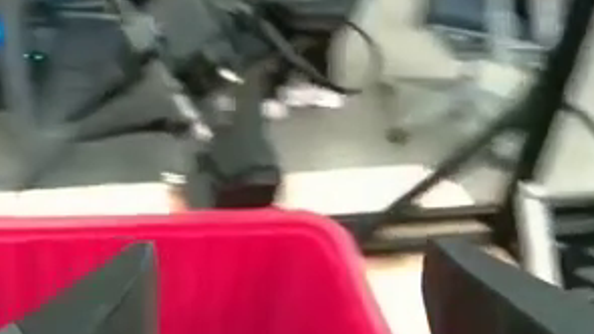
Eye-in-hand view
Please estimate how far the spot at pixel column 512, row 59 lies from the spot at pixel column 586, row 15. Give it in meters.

1.872 meters

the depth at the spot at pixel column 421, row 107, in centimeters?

291.8 centimeters

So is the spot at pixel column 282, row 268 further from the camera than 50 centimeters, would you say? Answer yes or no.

Yes

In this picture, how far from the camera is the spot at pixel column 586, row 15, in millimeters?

752 millimeters

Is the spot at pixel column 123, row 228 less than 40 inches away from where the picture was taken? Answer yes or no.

Yes

